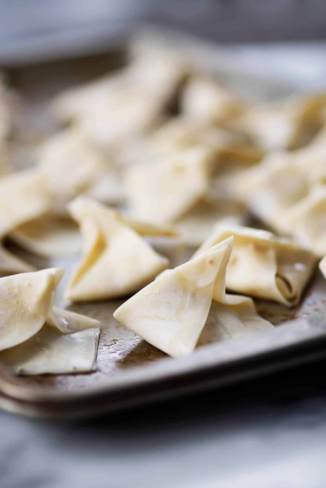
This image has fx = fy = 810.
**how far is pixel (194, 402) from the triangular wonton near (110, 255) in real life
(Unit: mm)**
101 mm

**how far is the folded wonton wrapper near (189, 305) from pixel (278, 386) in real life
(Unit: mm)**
49 mm

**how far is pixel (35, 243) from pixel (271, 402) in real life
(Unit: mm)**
176 mm

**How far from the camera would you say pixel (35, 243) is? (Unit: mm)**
443 mm

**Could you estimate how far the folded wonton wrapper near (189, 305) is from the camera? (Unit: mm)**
341 mm

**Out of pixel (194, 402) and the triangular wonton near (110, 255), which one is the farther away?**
The triangular wonton near (110, 255)

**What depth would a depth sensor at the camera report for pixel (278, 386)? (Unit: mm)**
331 mm

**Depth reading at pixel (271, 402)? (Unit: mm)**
326 mm

